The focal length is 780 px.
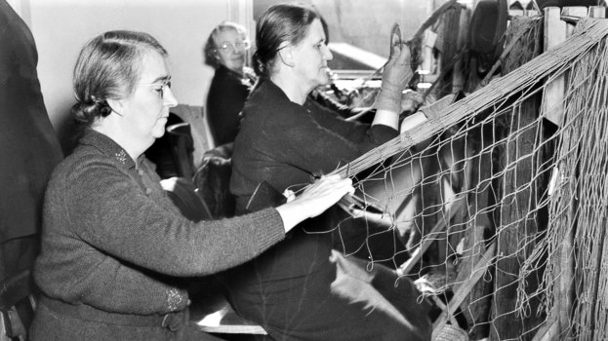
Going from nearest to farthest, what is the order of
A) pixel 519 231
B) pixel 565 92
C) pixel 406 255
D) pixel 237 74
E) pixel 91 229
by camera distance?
pixel 91 229
pixel 565 92
pixel 519 231
pixel 406 255
pixel 237 74

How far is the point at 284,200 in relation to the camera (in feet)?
6.67

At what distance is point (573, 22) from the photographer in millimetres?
1979

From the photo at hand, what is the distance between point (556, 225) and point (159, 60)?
1119 mm

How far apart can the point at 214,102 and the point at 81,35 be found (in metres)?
1.20

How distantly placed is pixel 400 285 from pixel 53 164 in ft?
3.60

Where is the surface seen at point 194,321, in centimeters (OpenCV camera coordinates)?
(-29, 41, 210)

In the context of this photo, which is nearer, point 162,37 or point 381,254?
point 381,254

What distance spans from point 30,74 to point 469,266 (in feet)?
5.36

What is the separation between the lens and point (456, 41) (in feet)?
11.6

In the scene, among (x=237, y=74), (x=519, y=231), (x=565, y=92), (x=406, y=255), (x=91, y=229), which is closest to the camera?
(x=91, y=229)

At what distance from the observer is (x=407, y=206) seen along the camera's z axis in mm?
3729

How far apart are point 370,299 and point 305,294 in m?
0.18

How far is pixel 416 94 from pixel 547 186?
0.86 m

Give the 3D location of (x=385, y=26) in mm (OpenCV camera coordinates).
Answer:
(507, -900, 4887)

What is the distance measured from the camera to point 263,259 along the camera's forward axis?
2111mm

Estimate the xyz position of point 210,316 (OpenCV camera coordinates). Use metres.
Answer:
(-0.26, 0.40, 2.16)

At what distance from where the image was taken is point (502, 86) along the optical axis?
6.08 feet

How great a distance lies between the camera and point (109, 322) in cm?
158

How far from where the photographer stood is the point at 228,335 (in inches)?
114

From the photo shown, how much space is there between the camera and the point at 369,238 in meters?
2.66

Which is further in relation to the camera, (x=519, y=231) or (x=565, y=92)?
(x=519, y=231)
